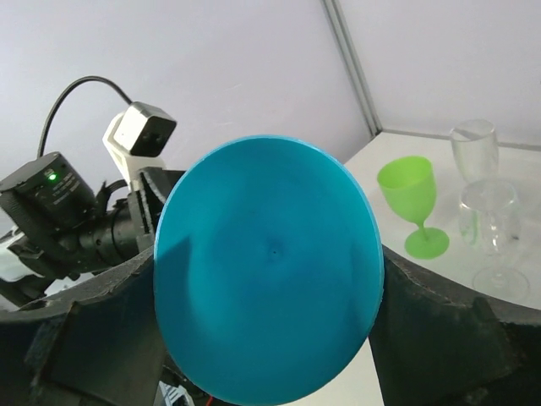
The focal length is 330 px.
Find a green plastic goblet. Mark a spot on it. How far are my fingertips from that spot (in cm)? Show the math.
Where the fingertips would meet: at (269, 240), depth ≈ 14.9 cm
Green plastic goblet: at (395, 177), depth ≈ 55.2 cm
Forward = object depth - fingertip depth = 55.2 - 14.9 = 40.3 cm
Right of the fingertips ≈ 20.6 cm
Down from the fingertips ≈ -6.0 cm
Distance = sqrt(forward^2 + right^2 + down^2) = sqrt(40.3^2 + 20.6^2 + (-6.0)^2) = 45.7 cm
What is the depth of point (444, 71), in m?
0.726
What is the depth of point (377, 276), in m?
0.104
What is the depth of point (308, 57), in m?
0.862
